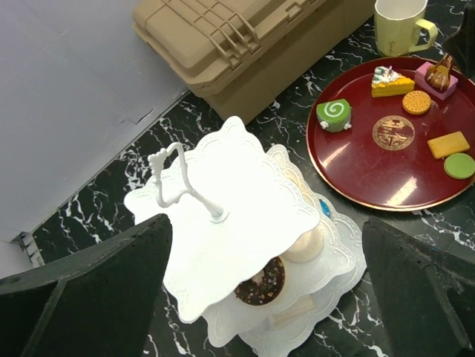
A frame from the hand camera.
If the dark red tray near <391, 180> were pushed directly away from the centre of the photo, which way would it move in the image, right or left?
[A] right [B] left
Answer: A
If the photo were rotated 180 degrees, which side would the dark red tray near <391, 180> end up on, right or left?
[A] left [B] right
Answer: A
